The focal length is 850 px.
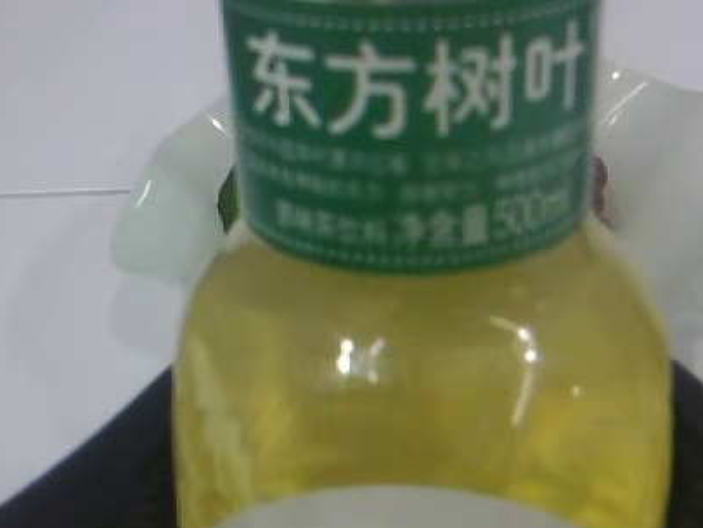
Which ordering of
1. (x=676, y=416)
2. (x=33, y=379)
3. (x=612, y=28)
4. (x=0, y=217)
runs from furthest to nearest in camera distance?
(x=612, y=28)
(x=0, y=217)
(x=33, y=379)
(x=676, y=416)

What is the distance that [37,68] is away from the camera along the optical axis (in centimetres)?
52.0

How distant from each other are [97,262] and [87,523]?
0.282 meters

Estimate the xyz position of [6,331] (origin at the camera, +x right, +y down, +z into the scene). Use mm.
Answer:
(-124, 24, 322)

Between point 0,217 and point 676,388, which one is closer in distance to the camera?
point 676,388

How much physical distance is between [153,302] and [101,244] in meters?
0.050

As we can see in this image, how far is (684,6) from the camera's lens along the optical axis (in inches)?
21.13

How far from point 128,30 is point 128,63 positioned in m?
0.057

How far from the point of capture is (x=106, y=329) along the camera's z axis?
1.045 ft

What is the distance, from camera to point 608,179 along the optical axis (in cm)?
33.0

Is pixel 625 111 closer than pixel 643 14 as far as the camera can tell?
Yes

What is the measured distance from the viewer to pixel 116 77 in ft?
1.643

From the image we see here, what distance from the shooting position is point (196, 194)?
30.1 centimetres

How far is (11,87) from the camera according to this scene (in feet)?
1.636

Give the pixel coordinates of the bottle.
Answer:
(418, 324)

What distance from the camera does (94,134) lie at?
0.444m

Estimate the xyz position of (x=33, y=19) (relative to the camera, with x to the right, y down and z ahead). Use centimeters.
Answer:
(-21.6, -16.7, 58.7)

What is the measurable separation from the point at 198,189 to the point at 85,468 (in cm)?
21.8
